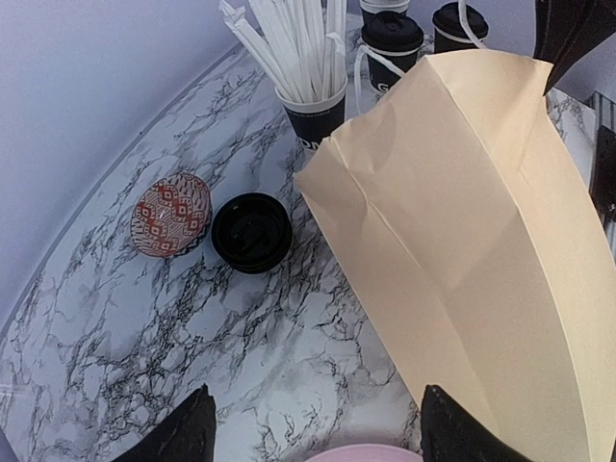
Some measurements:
So how far is the spot at <151, 266> from the spot at <592, 217>? Answer in inches. A rough figure will do. Don't use digits.
=> Twenty inches
Is the camera closer to the spot at <592, 217> than to the spot at <277, 131>? Return a boolean.
=> True
More than 23 inches between the camera and the spot at <151, 266>? Return a boolean.
=> False
Would the spot at <374, 16> be farther from the viewpoint than the spot at <270, 439>? Return a boolean.
=> True
At what distance from the camera does the spot at <478, 54> appear? Answer in inches. A rough figure will do. Don't use digits.
=> Four inches
